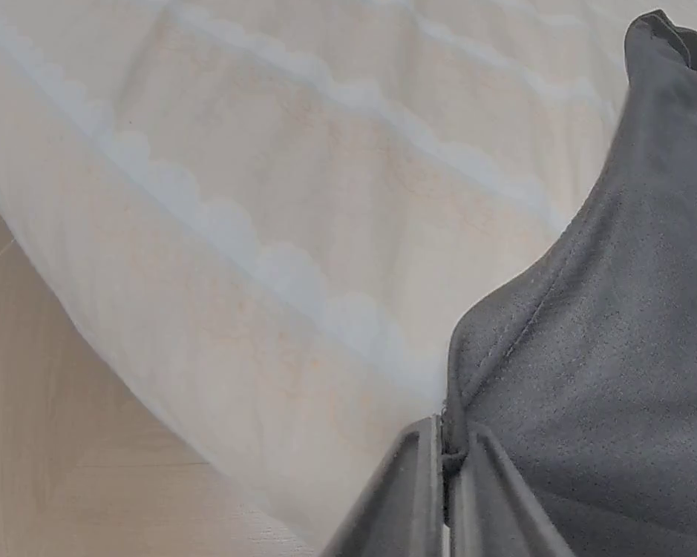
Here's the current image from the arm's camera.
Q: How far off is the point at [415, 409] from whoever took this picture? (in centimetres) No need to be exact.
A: Approximately 10 centimetres.
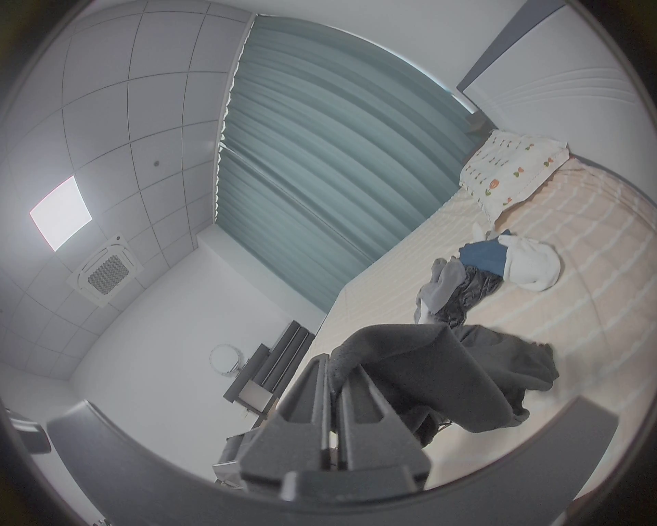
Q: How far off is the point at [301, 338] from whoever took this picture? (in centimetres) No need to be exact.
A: Approximately 287 centimetres.
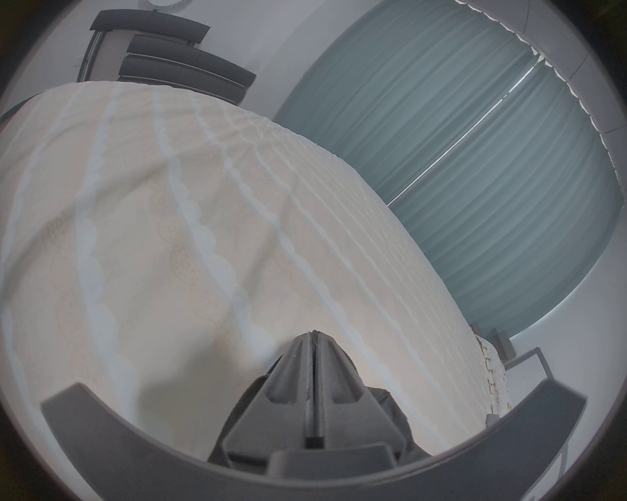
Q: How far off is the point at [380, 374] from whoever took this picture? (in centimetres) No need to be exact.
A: Approximately 14 centimetres.
